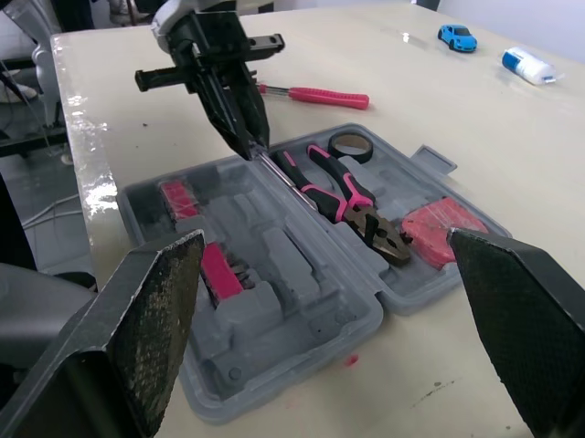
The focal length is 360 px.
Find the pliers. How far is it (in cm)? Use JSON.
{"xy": [354, 209], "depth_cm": 28.5}
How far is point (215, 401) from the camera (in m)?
0.175
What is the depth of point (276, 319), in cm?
21.7
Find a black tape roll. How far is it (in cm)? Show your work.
Location: (352, 145)
Endpoints: (329, 141), (372, 151)
Apparent span = √((372 − 329)² + (151 − 141)²) = 44 px
Real span ≈ 4.3 cm
Distance from the camera = focal length × real span ÷ apparent span = 360 × 4.3 ÷ 44 = 35.2 cm
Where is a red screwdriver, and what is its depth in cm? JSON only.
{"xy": [297, 93], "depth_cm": 44.8}
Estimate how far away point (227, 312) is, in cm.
21.1
